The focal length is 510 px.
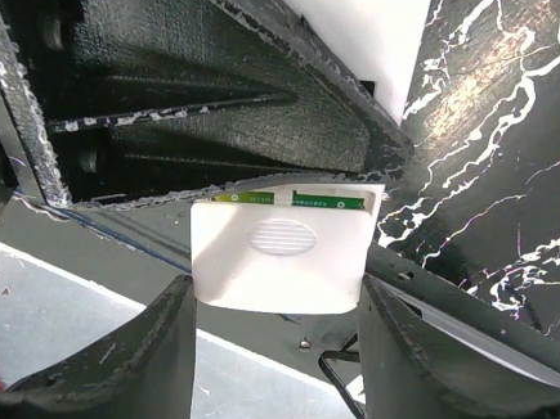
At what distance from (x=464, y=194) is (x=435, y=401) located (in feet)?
0.914

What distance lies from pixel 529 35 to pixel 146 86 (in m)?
0.232

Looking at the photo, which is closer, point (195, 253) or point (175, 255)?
point (195, 253)

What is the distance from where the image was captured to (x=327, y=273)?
0.148m

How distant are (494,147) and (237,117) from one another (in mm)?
237

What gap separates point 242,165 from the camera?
0.394ft

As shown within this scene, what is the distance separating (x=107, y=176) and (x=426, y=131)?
228mm

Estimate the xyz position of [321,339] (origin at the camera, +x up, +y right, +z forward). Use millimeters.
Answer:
(-111, 35, 426)

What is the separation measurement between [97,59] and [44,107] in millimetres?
15

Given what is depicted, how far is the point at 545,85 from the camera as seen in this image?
277 millimetres

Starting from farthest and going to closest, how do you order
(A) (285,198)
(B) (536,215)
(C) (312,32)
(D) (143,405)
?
(B) (536,215)
(A) (285,198)
(C) (312,32)
(D) (143,405)

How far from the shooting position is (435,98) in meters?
0.287

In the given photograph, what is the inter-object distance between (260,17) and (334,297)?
0.088 meters

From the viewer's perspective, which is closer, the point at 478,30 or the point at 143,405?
the point at 143,405

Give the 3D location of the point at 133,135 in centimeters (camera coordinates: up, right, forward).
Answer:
(1.7, -3.3, 11.5)

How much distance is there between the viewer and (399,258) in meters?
0.373

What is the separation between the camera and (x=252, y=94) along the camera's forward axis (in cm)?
10.5

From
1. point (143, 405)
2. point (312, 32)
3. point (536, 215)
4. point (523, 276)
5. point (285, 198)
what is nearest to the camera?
point (143, 405)

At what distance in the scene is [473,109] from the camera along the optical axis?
0.949 feet

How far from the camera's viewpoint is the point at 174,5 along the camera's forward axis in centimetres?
9.2

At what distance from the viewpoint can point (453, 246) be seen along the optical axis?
13.93 inches

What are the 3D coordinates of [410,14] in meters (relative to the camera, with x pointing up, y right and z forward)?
(0.039, 0.026, 0.100)
